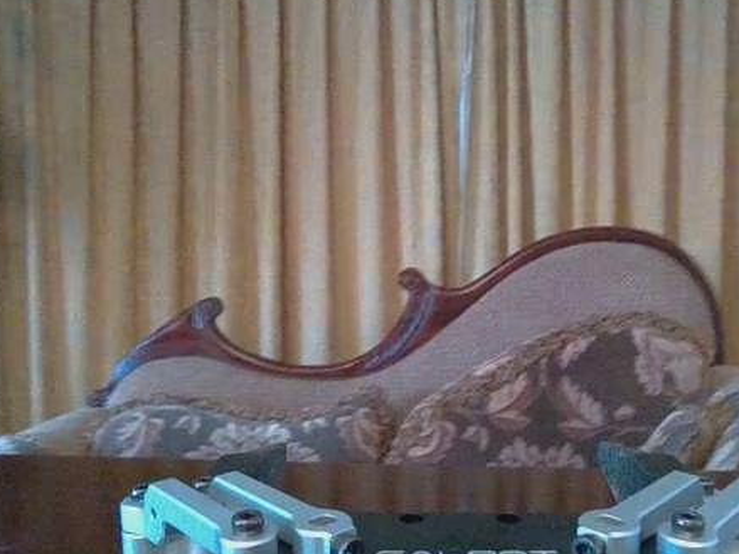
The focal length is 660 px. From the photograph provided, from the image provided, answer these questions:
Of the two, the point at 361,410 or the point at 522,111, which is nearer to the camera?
the point at 361,410

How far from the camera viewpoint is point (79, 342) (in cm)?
243.9

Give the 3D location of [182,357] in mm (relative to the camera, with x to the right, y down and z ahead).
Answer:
(-501, 220, 1802)

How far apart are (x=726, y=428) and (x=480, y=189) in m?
1.260

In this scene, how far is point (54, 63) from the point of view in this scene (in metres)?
2.417

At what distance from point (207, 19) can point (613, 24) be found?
138.4cm

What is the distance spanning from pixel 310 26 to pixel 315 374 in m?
1.234

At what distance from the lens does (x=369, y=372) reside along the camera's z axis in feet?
5.731

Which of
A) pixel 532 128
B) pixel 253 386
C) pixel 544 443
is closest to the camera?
pixel 544 443

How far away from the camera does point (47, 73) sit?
7.941 ft

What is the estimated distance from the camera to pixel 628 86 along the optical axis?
7.174ft

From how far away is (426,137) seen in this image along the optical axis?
2228mm

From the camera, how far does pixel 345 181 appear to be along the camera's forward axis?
2.286 metres

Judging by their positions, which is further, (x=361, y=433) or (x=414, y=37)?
(x=414, y=37)

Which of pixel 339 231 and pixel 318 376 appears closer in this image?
pixel 318 376

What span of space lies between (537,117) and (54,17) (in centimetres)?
172.5

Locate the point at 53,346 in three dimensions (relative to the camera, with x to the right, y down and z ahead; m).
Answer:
(-1.134, 0.251, 2.424)

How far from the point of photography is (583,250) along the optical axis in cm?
167.7

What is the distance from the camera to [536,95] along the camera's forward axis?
2.214m

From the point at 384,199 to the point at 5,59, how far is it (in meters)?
1.441

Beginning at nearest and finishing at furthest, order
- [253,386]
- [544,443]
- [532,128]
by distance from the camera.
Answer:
[544,443]
[253,386]
[532,128]

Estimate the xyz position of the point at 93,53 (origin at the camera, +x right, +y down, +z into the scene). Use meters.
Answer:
(-0.965, -0.784, 2.399)

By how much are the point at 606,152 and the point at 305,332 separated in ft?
3.945
